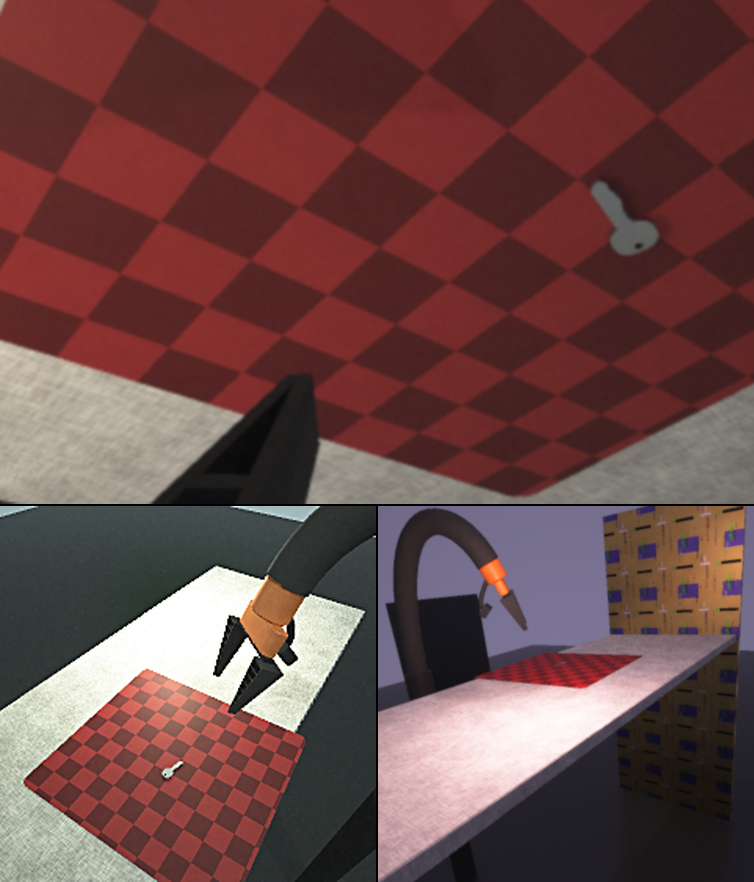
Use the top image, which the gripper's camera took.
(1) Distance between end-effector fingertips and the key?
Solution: Something like 185 millimetres.
